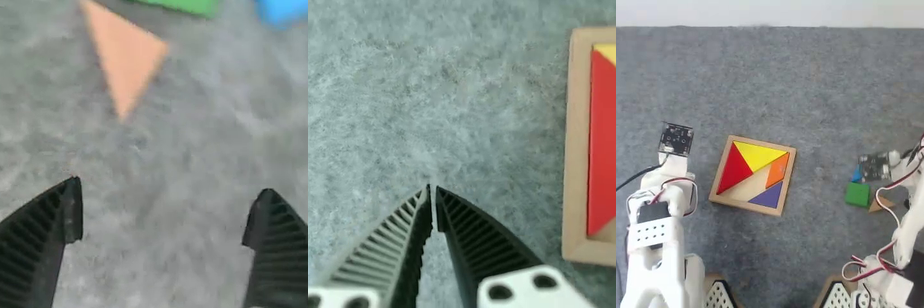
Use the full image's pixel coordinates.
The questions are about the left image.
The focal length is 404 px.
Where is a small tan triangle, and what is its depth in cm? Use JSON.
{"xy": [126, 55], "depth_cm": 14.9}
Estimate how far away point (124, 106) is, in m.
0.162
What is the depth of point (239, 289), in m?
0.211
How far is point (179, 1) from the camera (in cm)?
13.9
